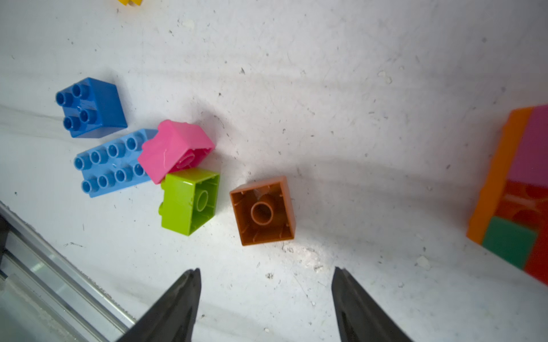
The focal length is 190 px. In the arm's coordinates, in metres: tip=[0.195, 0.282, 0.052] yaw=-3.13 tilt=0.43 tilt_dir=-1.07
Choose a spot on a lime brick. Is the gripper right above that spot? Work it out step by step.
Lime brick: at (189, 201)
Going straight down, the gripper lands at: (279, 244)
Offset right in the picture ≈ -0.048 m
Offset up in the picture ≈ 0.034 m
Picture right, in the arm's axes = (cos(yaw), sin(yaw)) = (cos(-3.13), sin(-3.13)) = (-1.000, -0.012)
Picture up, in the arm's axes = (-sin(yaw), cos(yaw)) = (0.012, -1.000)
Move = offset right × picture right + offset up × picture up = -0.048 × (-1.000, -0.012) + 0.034 × (0.012, -1.000) = (0.048, -0.033) m
Goal = tip + move = (0.195, 0.282) + (0.048, -0.033) = (0.243, 0.249) m
Distance to move = √(0.048² + (-0.033)²) = 0.058 m
Lined up (within 0.02 m)? 0.058 ≥ 0.02, so no
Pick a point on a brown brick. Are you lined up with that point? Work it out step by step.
Brown brick: at (262, 210)
Going straight down, the gripper lands at: (279, 244)
Offset right in the picture ≈ -0.009 m
Offset up in the picture ≈ 0.026 m
Picture right, in the arm's axes = (cos(yaw), sin(yaw)) = (cos(-3.13), sin(-3.13)) = (-1.000, -0.012)
Picture up, in the arm's axes = (-sin(yaw), cos(yaw)) = (0.012, -1.000)
Move = offset right × picture right + offset up × picture up = -0.009 × (-1.000, -0.012) + 0.026 × (0.012, -1.000) = (0.009, -0.026) m
Goal = tip + move = (0.195, 0.282) + (0.009, -0.026) = (0.204, 0.256) m
Distance to move = √(0.009² + (-0.026)²) = 0.028 m
Lined up (within 0.02 m)? 0.028 ≥ 0.02, so no
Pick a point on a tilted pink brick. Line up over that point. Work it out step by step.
Tilted pink brick: at (175, 150)
Going straight down, the gripper lands at: (279, 244)
Offset right in the picture ≈ -0.054 m
Offset up in the picture ≈ 0.061 m
Picture right, in the arm's axes = (cos(yaw), sin(yaw)) = (cos(-3.13), sin(-3.13)) = (-1.000, -0.012)
Picture up, in the arm's axes = (-sin(yaw), cos(yaw)) = (0.012, -1.000)
Move = offset right × picture right + offset up × picture up = -0.054 × (-1.000, -0.012) + 0.061 × (0.012, -1.000) = (0.055, -0.060) m
Goal = tip + move = (0.195, 0.282) + (0.055, -0.060) = (0.250, 0.222) m
Distance to move = √(0.055² + (-0.060)²) = 0.081 m
Lined up to begin with (within 0.02 m)? 0.081 ≥ 0.02, so no
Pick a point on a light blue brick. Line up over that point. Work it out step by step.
Light blue brick: at (111, 164)
Going straight down, the gripper lands at: (279, 244)
Offset right in the picture ≈ -0.114 m
Offset up in the picture ≈ 0.051 m
Picture right, in the arm's axes = (cos(yaw), sin(yaw)) = (cos(-3.13), sin(-3.13)) = (-1.000, -0.012)
Picture up, in the arm's axes = (-sin(yaw), cos(yaw)) = (0.012, -1.000)
Move = offset right × picture right + offset up × picture up = -0.114 × (-1.000, -0.012) + 0.051 × (0.012, -1.000) = (0.115, -0.050) m
Goal = tip + move = (0.195, 0.282) + (0.115, -0.050) = (0.310, 0.232) m
Distance to move = √(0.115² + (-0.050)²) = 0.125 m
Lined up to begin with (within 0.02 m)? 0.125 ≥ 0.02, so no
